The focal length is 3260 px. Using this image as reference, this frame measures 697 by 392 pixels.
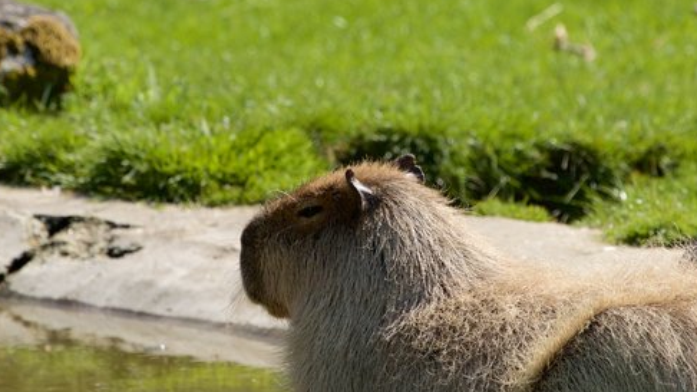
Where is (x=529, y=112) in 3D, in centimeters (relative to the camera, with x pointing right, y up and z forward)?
(114, 52, 2058)

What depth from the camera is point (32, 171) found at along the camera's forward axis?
19389 mm

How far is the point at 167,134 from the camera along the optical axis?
1984 cm

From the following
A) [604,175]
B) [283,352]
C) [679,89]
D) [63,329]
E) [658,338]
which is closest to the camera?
[658,338]

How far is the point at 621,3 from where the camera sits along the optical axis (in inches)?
1132

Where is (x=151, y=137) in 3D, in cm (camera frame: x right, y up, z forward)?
(-116, 35, 1916)

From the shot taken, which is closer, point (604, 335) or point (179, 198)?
point (604, 335)

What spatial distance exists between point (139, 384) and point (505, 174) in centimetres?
522

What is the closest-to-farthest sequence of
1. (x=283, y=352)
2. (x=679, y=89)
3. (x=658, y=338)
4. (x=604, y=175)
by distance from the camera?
(x=658, y=338)
(x=283, y=352)
(x=604, y=175)
(x=679, y=89)

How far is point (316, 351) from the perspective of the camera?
35.4 feet

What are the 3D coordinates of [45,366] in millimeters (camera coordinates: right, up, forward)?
(-1397, -786, 15000)

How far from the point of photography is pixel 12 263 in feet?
56.8

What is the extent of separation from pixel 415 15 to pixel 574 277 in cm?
1732

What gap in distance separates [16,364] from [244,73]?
9.20 m

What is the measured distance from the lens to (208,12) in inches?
1121

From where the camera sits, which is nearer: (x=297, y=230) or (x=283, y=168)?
(x=297, y=230)

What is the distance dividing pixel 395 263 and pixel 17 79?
1233cm

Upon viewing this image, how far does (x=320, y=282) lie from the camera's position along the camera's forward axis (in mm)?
10967

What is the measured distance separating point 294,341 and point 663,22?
55.8 feet

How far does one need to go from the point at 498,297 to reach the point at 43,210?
7901mm

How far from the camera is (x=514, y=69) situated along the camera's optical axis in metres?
24.4

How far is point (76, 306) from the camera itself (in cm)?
1671

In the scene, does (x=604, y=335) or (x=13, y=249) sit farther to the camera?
(x=13, y=249)
